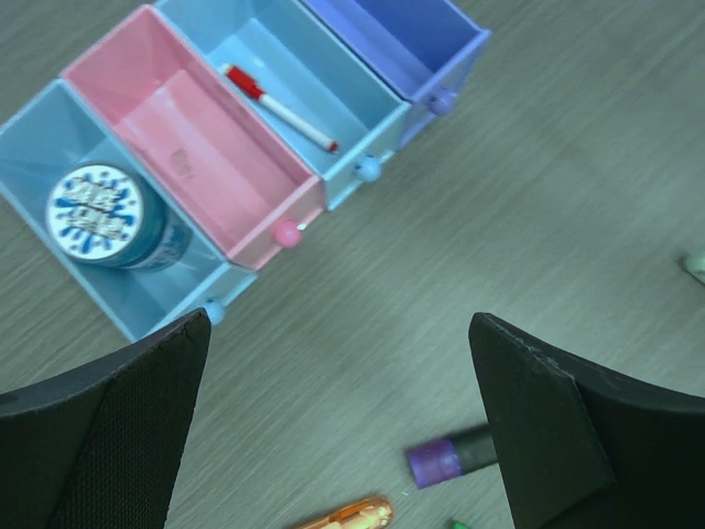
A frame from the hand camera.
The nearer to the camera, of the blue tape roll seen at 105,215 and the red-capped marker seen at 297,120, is the blue tape roll.
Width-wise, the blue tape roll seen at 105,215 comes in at 2.3 in.
